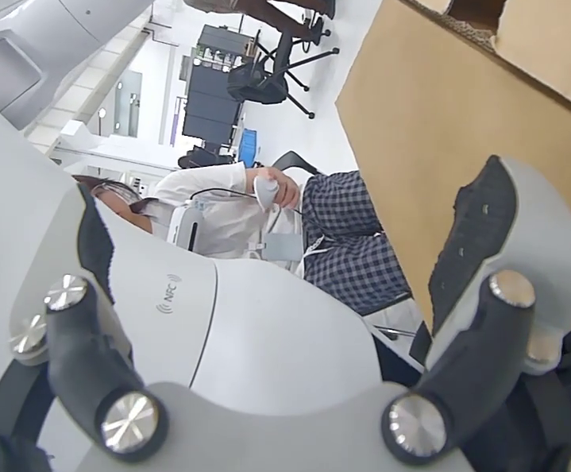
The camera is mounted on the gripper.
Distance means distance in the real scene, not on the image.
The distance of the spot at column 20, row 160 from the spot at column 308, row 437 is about 35.6 cm.
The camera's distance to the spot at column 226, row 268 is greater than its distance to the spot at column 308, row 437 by 33.2 cm.
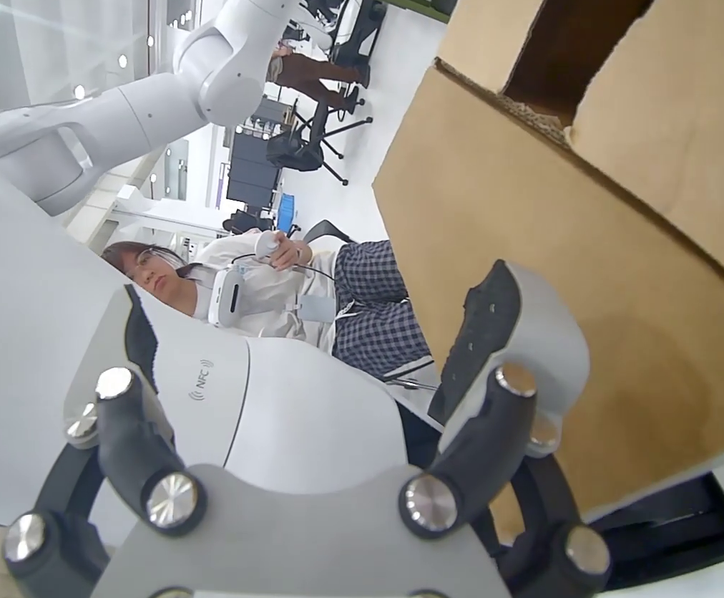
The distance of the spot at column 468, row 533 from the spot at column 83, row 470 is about 7.8 cm.
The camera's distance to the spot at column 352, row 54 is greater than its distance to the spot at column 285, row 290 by 166.6 cm.
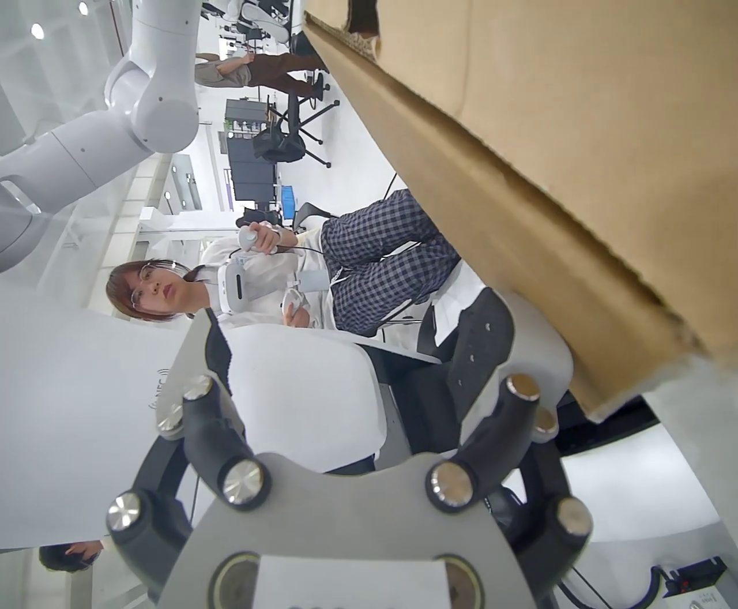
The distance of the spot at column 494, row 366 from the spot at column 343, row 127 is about 263.1 cm.
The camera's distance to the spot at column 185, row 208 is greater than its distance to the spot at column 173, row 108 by 450.1 cm.
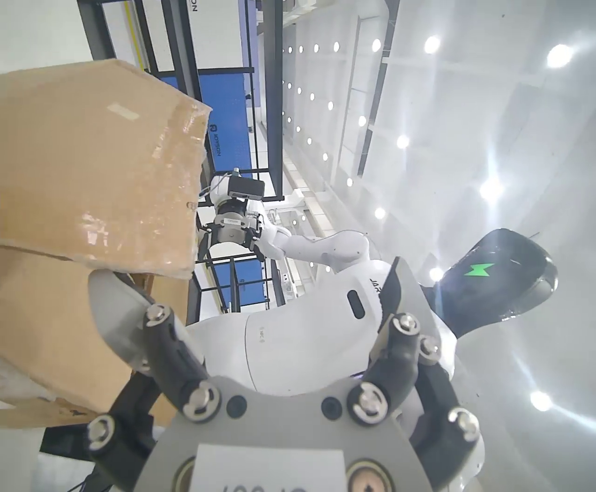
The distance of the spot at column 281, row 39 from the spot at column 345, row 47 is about 562.6 cm.
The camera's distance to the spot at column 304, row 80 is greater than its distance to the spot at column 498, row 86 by 290.7 cm.
